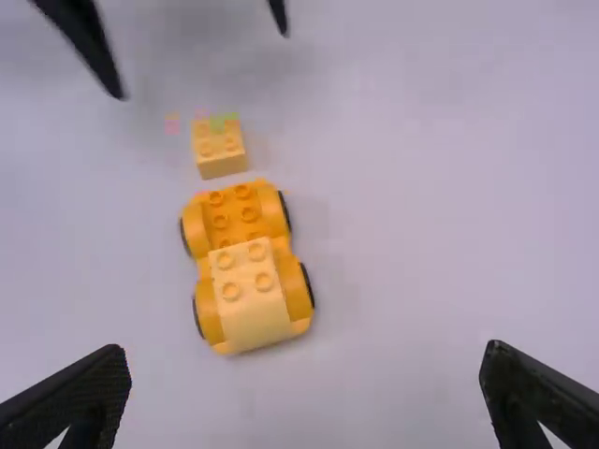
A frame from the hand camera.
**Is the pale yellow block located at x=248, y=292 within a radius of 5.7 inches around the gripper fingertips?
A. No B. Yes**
B. Yes

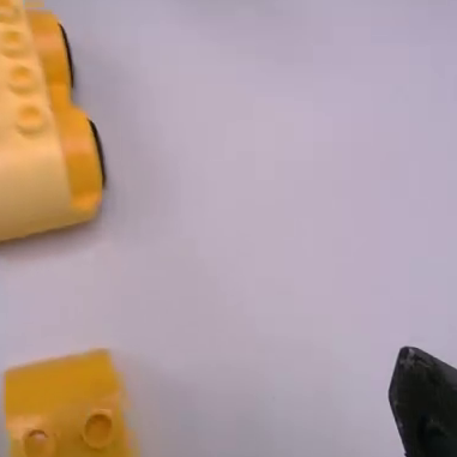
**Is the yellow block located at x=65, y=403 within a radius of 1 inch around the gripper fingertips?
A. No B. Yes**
A. No

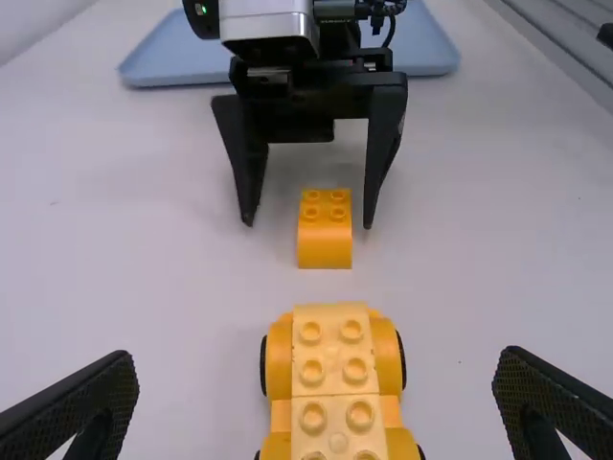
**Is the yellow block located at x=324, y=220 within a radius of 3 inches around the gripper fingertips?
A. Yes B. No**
B. No

